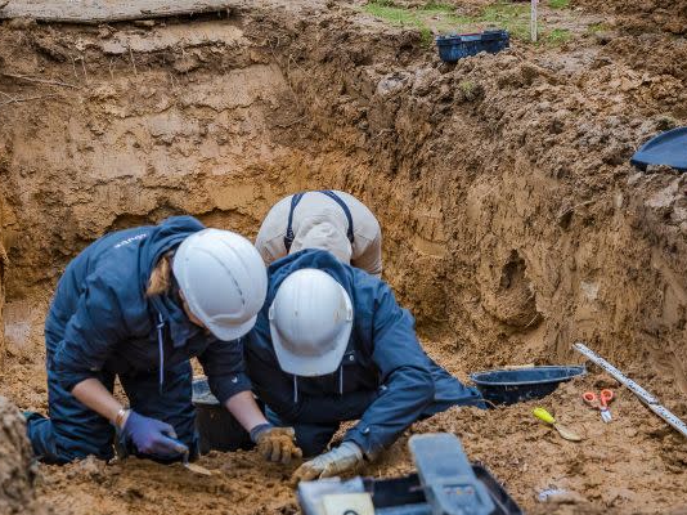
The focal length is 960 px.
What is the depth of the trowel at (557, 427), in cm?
477.0
